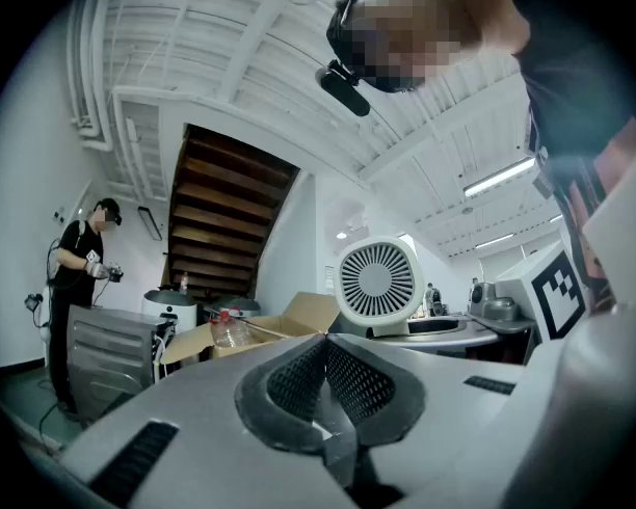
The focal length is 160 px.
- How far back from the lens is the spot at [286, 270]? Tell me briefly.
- The spot at [286, 270] lies at roughly 1.72 meters from the camera.
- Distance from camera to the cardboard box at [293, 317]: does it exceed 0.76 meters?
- Yes.
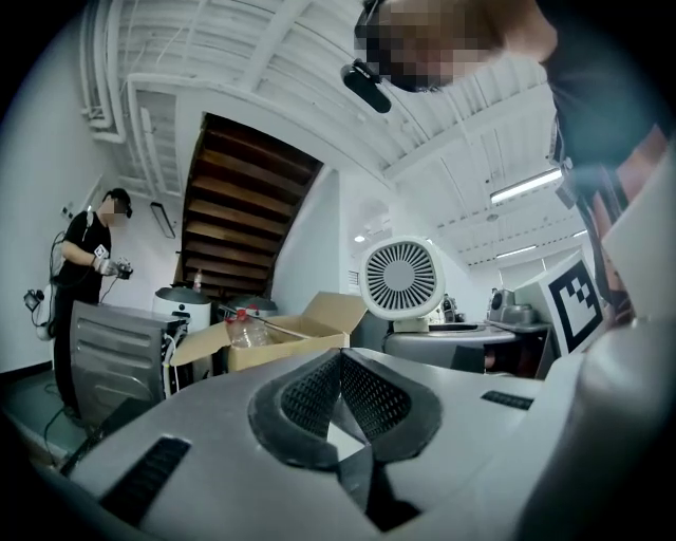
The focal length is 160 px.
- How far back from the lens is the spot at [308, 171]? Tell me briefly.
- The spot at [308, 171] lies at roughly 1.59 meters from the camera.
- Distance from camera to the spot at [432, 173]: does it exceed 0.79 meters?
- Yes.
